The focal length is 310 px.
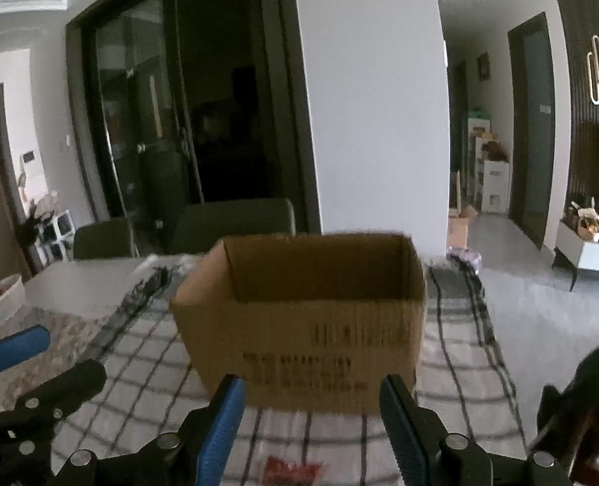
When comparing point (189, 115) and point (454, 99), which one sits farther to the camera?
point (454, 99)

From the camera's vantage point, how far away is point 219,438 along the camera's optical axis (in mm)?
78

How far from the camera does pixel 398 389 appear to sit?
0.095m

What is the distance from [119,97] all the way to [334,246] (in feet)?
6.386

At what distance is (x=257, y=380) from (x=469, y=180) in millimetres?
3819

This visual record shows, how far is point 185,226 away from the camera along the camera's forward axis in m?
0.854

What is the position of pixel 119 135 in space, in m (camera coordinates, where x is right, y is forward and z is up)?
(-1.146, 1.707, 0.741)

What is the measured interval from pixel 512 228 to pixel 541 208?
0.453m

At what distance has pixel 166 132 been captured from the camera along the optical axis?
5.353 ft

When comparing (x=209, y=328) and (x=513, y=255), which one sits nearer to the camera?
(x=209, y=328)

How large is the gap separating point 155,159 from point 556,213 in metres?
2.861

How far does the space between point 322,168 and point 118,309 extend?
3.454 ft

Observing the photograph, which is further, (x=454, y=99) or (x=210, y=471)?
(x=454, y=99)

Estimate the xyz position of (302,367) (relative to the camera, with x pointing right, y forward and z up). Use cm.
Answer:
(0.2, 27.2, -11.3)

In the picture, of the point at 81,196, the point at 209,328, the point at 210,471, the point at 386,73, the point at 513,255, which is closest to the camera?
the point at 210,471

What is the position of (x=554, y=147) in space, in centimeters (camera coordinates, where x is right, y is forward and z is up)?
(197.0, 180.1, 87.2)

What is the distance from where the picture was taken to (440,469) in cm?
5.9

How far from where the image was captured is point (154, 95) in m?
1.558

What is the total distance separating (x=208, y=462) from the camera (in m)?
0.067

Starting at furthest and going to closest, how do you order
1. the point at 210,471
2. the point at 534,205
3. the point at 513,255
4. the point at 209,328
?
the point at 534,205
the point at 513,255
the point at 209,328
the point at 210,471

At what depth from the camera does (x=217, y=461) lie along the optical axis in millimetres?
73

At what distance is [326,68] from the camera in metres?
1.204

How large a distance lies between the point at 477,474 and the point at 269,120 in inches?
65.83
